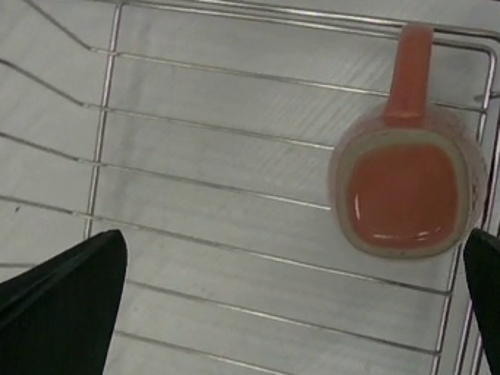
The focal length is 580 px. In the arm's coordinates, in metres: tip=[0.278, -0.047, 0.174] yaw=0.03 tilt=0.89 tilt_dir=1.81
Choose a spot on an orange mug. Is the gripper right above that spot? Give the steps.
Orange mug: pixel (406, 166)
Going straight down, the gripper lands at: (329, 214)
Offset right in the image ~ 0.027 m
Offset up in the image ~ 0.017 m
Image right, in the arm's axes = (cos(yaw), sin(yaw)) = (cos(0.03), sin(0.03)) = (1.000, 0.030)
Image up, in the arm's axes = (-sin(yaw), cos(yaw)) = (-0.030, 1.000)
Move = offset right * image right + offset up * image up = 0.027 * (1.000, 0.030) + 0.017 * (-0.030, 1.000) = (0.026, 0.018) m
New position = tip + move = (0.278, -0.047) + (0.026, 0.018) = (0.304, -0.029) m
Distance to move = sqrt(0.026**2 + 0.018**2) = 0.032 m
Lined up (within 0.02 m)? 0.032 >= 0.02, so no
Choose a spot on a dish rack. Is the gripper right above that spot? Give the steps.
Dish rack: pixel (71, 78)
Going straight down, the gripper lands at: (329, 214)
Offset right in the image ~ -0.171 m
Offset up in the image ~ 0.066 m
Image right, in the arm's axes = (cos(yaw), sin(yaw)) = (cos(0.03), sin(0.03)) = (1.000, 0.030)
Image up, in the arm's axes = (-sin(yaw), cos(yaw)) = (-0.030, 1.000)
Move = offset right * image right + offset up * image up = -0.171 * (1.000, 0.030) + 0.066 * (-0.030, 1.000) = (-0.173, 0.061) m
New position = tip + move = (0.278, -0.047) + (-0.173, 0.061) = (0.105, 0.014) m
Distance to move = sqrt((-0.173)**2 + 0.061**2) = 0.183 m
Lined up (within 0.02 m)? 0.183 >= 0.02, so no
